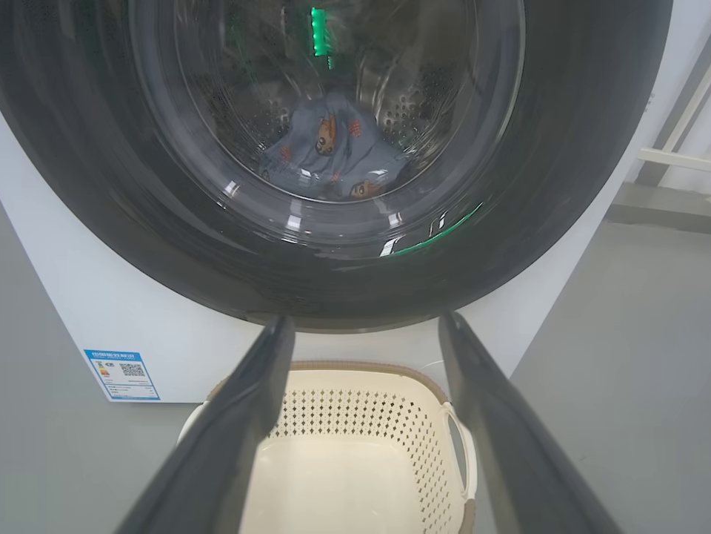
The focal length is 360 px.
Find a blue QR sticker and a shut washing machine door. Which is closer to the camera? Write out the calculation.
Blue QR sticker: pixel (122, 375), depth ~ 44.9 cm
Shut washing machine door: pixel (89, 186), depth ~ 27.4 cm
Comparison: 27.4 < 44.9
Closer: shut washing machine door
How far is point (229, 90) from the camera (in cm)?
34.4
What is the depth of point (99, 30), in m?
0.242
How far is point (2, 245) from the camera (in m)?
0.655
